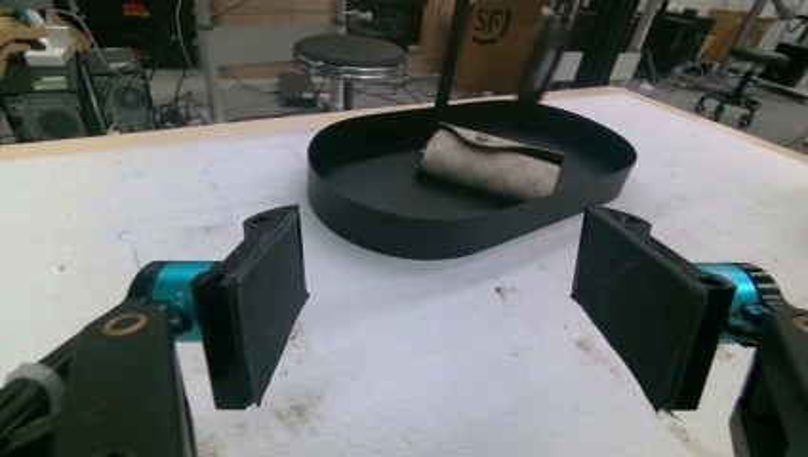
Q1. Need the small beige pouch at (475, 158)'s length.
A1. About 103 mm.

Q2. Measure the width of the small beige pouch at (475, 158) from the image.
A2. About 41 mm.

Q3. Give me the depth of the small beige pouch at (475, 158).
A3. About 317 mm.

